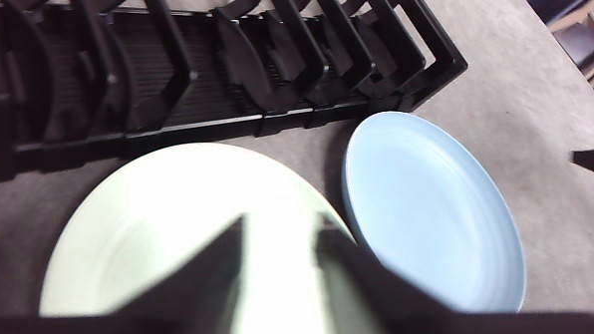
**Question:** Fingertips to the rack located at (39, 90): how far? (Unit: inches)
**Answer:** approx. 8.0 inches

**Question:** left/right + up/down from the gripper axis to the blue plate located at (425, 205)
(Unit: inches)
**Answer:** right by 5.3 inches, down by 5.4 inches

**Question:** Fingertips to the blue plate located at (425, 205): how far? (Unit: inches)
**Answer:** approx. 12.7 inches

